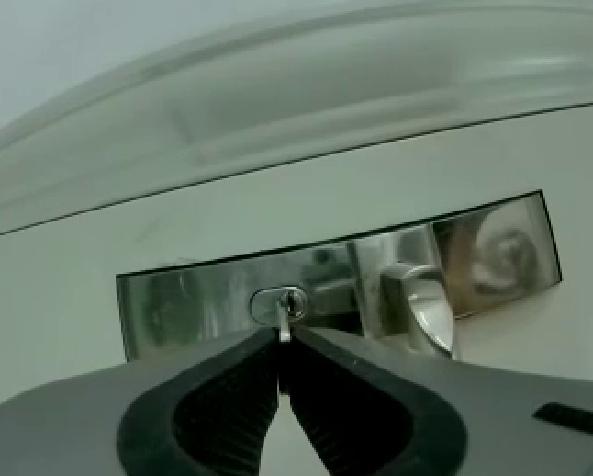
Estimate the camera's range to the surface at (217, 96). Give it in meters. 0.180 meters
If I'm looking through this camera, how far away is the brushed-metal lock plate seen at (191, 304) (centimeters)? 18.6 centimeters
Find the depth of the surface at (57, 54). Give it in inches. 8.3 inches
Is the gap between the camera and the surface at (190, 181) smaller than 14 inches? yes
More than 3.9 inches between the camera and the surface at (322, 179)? yes
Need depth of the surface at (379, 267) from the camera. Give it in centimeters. 17.1 centimeters
